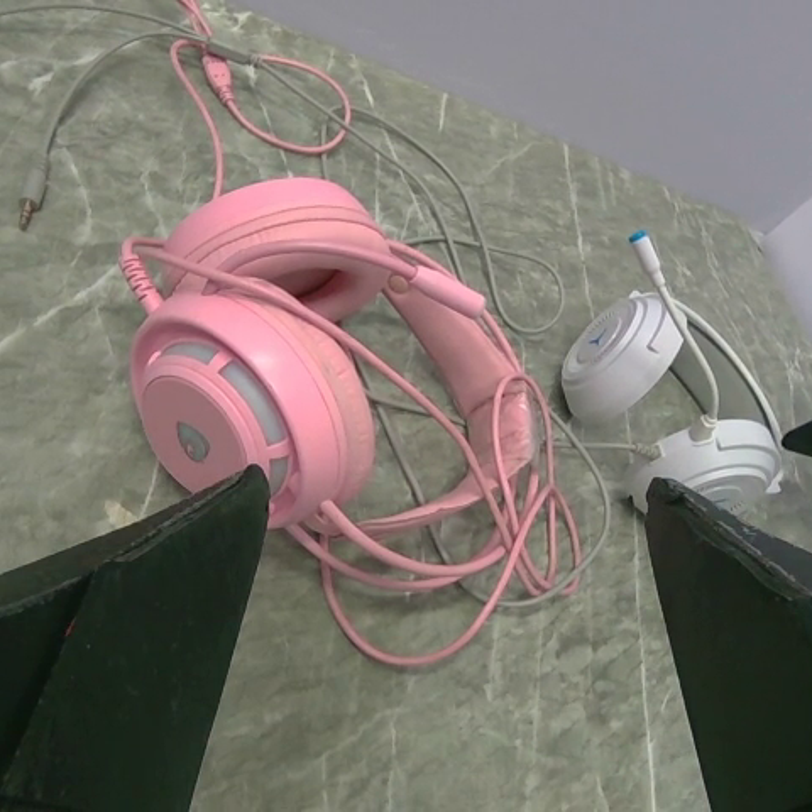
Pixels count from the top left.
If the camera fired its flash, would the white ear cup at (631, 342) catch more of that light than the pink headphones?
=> no
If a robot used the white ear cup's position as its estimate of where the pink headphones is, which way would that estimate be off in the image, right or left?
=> right
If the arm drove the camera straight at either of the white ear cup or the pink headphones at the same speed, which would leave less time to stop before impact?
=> the pink headphones
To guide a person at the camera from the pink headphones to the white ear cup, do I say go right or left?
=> right
